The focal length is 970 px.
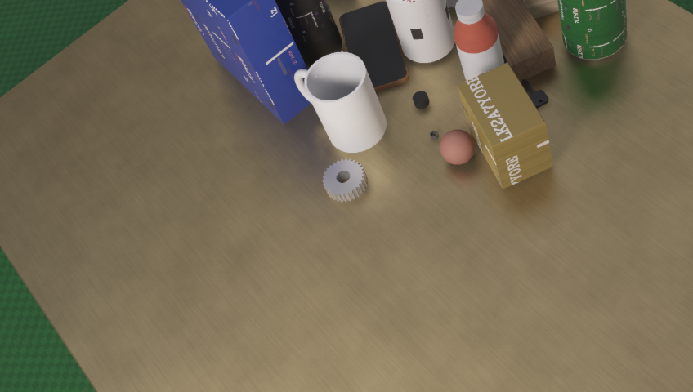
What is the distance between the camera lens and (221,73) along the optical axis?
1.28 meters

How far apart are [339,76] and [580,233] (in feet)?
1.10

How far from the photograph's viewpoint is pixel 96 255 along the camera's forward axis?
117.6cm

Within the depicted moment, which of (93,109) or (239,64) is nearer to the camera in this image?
(239,64)

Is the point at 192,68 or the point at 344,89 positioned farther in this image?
the point at 192,68

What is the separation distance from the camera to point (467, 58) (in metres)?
1.10

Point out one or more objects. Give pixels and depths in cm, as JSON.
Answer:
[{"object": "block", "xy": [520, 37], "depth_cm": 113.3}, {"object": "box", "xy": [506, 125], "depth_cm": 101.2}, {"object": "mug", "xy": [349, 113], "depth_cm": 109.2}, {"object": "gear", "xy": [347, 187], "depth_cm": 110.9}]

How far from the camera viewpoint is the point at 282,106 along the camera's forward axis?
118.3 centimetres

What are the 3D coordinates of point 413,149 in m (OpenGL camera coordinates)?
(0.078, 0.055, -1.133)

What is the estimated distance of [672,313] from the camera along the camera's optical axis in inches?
37.16

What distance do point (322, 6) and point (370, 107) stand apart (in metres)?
0.16

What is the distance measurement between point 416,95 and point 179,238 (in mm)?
331

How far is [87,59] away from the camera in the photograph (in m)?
1.37

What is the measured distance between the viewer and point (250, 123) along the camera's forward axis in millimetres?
1222

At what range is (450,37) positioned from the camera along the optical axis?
1177mm

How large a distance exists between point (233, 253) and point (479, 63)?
0.36 metres

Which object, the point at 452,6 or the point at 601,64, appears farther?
the point at 452,6

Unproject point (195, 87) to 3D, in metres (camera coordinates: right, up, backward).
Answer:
(-0.199, 0.143, -1.281)
